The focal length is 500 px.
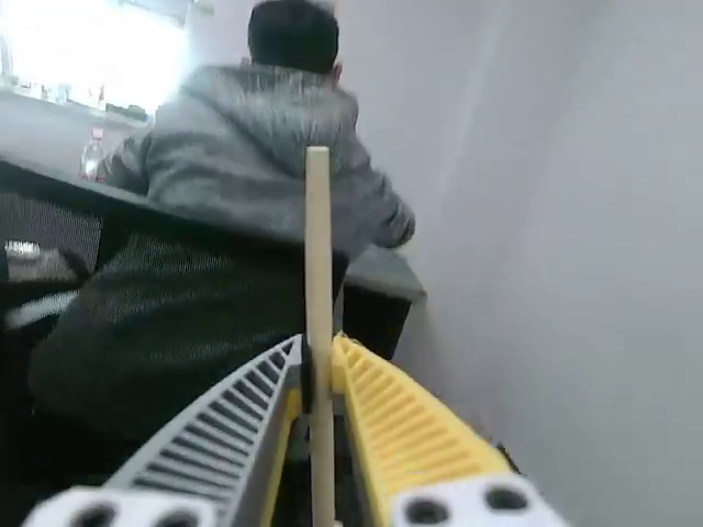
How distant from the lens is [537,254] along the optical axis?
121.2 cm

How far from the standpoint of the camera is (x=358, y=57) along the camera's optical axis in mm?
1473

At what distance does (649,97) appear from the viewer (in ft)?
3.13

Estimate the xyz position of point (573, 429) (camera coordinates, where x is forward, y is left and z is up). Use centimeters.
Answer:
(98.4, -46.0, -33.8)

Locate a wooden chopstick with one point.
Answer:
(316, 253)

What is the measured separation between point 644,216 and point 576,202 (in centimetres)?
20.0

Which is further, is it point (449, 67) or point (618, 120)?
point (449, 67)

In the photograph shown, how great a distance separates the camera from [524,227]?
1287 mm

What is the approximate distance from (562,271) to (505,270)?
238 mm

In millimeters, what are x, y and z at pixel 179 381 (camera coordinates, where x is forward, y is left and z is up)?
(547, 175, -135)

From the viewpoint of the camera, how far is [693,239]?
31.59 inches

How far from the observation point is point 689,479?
72.0cm

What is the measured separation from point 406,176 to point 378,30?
42.8cm

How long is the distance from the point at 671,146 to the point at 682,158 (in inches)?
1.54

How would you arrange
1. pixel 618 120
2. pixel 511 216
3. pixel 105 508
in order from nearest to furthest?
pixel 105 508 → pixel 618 120 → pixel 511 216

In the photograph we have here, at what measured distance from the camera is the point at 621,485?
0.84 m

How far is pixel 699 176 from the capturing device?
0.81m

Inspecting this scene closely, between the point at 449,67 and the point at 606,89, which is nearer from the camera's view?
the point at 606,89
